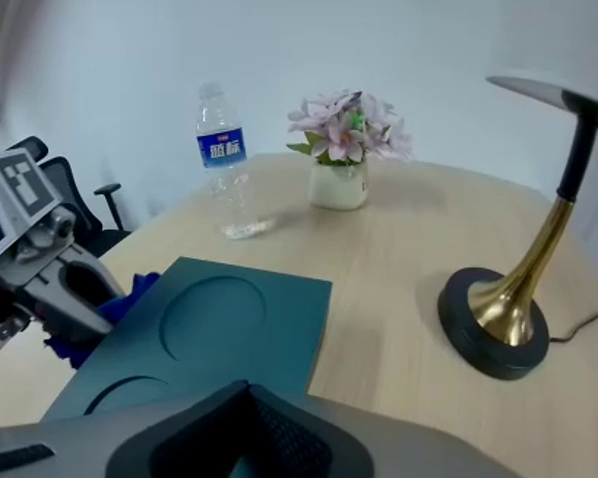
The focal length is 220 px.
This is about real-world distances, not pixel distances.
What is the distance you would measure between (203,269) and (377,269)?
0.209 meters

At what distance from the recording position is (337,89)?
2.124ft

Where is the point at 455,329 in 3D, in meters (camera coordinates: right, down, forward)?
(0.153, 0.079, 0.184)

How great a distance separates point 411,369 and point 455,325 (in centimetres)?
6.1

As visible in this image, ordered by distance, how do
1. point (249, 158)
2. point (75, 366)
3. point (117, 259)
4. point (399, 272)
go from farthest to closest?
point (249, 158), point (117, 259), point (399, 272), point (75, 366)

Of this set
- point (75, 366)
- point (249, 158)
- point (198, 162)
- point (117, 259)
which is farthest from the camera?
point (198, 162)

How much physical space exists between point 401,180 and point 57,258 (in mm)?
635

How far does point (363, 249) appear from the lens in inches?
12.33

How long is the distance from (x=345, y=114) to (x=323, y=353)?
31.3 cm

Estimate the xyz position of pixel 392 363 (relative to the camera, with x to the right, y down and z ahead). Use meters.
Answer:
(0.087, 0.106, 0.174)

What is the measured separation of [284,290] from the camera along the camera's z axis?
160 millimetres

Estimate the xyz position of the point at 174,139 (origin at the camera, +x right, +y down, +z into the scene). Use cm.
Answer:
(-56.0, -49.3, 90.9)

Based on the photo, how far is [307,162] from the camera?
0.678m

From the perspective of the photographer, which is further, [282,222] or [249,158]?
[249,158]

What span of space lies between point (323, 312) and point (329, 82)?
0.735 metres

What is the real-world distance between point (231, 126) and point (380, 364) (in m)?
0.313

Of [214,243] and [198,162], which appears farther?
[198,162]

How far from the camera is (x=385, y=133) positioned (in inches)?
12.76

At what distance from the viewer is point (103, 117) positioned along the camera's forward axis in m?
0.930

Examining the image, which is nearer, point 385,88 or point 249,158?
point 385,88

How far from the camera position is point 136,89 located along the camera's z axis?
0.804m

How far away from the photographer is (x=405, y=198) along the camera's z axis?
17.73 inches

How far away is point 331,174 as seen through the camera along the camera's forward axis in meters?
0.383
